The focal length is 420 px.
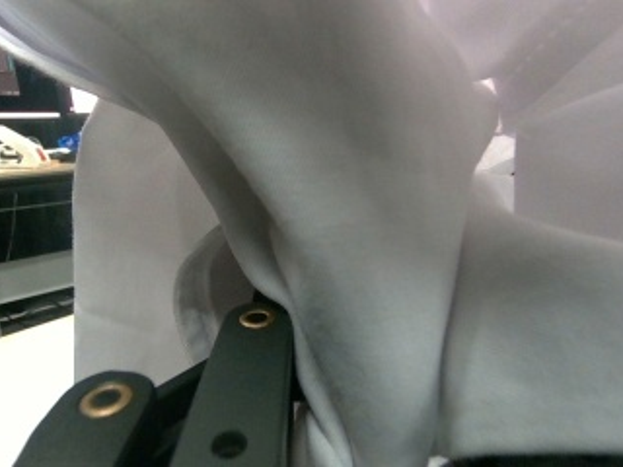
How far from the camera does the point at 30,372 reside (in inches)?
15.60

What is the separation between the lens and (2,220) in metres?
1.454

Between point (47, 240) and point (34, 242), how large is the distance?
44 mm

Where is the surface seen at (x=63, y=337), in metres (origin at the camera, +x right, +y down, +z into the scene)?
(-0.273, 0.114, 0.459)

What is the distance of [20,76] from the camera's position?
1355 mm

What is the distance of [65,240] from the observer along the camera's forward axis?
62.82 inches

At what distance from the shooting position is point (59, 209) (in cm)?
157.1

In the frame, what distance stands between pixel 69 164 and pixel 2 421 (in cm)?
107.3

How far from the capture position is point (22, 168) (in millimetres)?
1143

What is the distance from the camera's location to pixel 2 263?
1.454 metres

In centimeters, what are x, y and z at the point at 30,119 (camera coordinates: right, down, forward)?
(-93.7, -37.9, 139.0)

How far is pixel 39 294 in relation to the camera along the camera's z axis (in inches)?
60.94

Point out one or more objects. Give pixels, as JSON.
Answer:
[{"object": "white cloth", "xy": [382, 195]}]

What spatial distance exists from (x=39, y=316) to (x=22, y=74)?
852 millimetres
